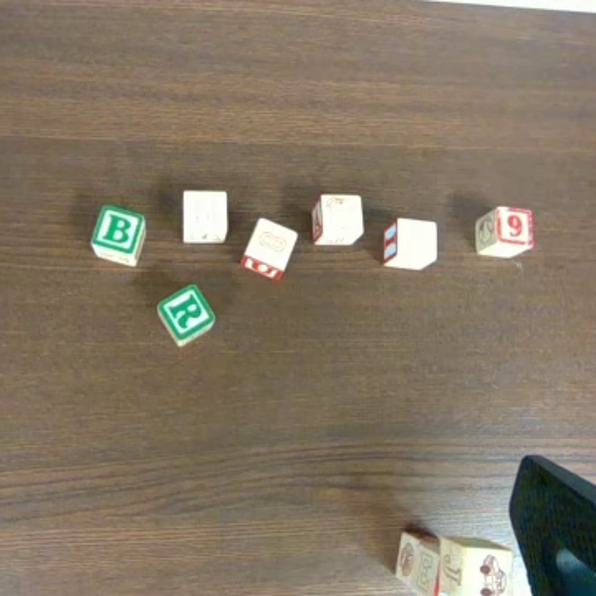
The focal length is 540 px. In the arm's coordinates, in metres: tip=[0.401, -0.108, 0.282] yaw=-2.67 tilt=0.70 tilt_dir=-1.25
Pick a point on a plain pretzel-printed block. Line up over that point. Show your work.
Plain pretzel-printed block: at (507, 224)
Spot straight below the gripper: (196, 444)
Error right in the picture ≈ 0.232 m
Error up in the picture ≈ 0.167 m
Picture right, in the arm's axes = (cos(yaw), sin(yaw)) = (cos(-2.67), sin(-2.67)) = (-0.891, -0.454)
Picture up, in the arm's axes = (-sin(yaw), cos(yaw)) = (0.454, -0.891)
Move = error right · picture right + error up · picture up = 0.232 · (-0.891, -0.454) + 0.167 · (0.454, -0.891) = (-0.131, -0.254) m
Goal = tip + move = (0.401, -0.108) + (-0.131, -0.254) = (0.270, -0.362) m
Length of the move = √((-0.131)² + (-0.254)²) = 0.286 m
Lined up already (within 0.02 m)? 0.286 ≥ 0.02, so no
